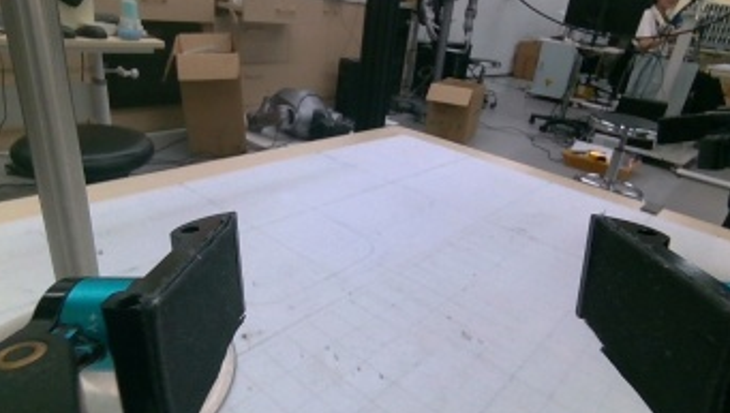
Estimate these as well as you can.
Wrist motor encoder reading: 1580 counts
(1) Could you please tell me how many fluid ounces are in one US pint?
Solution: 16 US fluid ounces
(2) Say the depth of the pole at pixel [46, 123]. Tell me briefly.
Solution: Approximately 18.5 cm.
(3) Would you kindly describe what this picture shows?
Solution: It shows a robot gripper's two black jaws open over a white tabletop with a wooden edge, in a cluttered workshop or lab with cardboard boxes, stools and equipment in the background.
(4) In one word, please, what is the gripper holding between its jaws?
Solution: Nothing
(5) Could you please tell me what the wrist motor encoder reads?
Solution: The wrist motor encoder reads 1580 counts.
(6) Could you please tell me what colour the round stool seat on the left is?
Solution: The round stool seat on the left is black.
